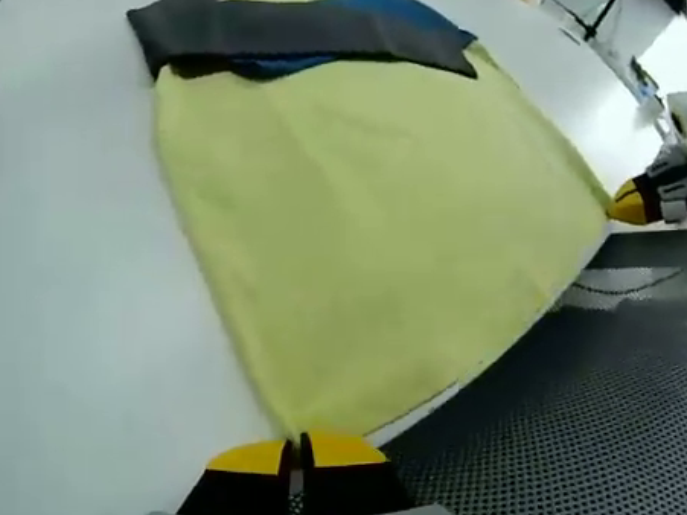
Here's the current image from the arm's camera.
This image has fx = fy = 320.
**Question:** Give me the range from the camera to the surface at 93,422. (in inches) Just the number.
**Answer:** 3.6

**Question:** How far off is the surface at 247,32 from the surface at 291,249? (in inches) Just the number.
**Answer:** 7.2

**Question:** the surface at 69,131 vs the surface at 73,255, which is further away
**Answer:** surface at 69,131

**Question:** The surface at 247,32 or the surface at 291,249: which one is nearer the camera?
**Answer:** surface at 291,249

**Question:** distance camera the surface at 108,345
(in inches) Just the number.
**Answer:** 4.2

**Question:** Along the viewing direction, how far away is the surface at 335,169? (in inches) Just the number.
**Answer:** 6.6

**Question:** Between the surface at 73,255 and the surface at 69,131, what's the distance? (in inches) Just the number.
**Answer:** 3.8

